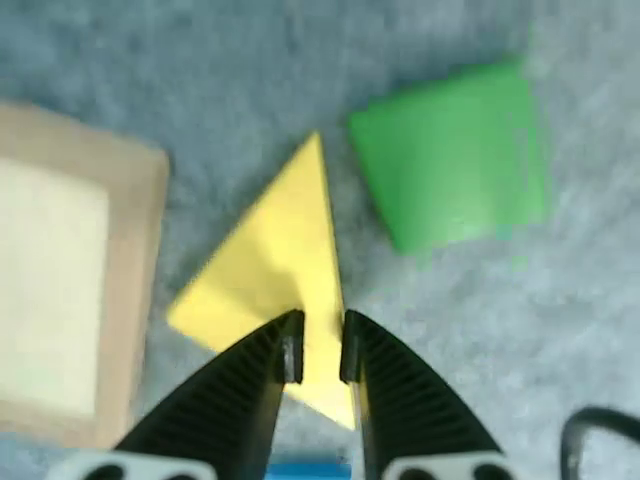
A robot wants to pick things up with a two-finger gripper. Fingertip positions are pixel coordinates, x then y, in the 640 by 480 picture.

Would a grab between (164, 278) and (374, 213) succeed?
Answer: No

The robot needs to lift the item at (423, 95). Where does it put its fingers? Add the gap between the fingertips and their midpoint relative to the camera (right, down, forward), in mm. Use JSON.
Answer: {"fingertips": [[322, 199], [602, 120]], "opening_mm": 58, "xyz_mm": [25, -16, 94]}

